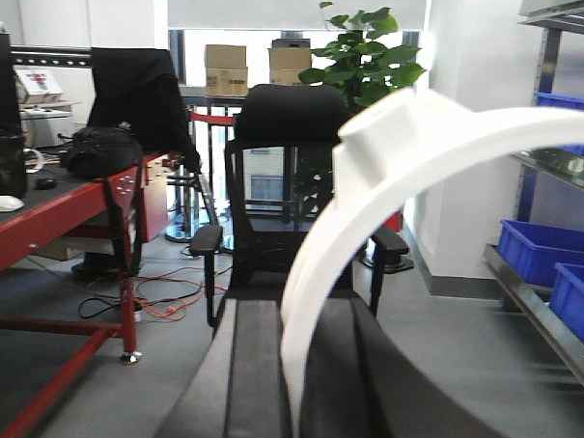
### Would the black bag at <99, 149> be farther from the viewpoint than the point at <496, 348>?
No.

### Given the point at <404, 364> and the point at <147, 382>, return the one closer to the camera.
The point at <404, 364>.

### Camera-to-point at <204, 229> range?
4.9 feet.

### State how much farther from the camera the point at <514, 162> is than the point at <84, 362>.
1.3 feet.

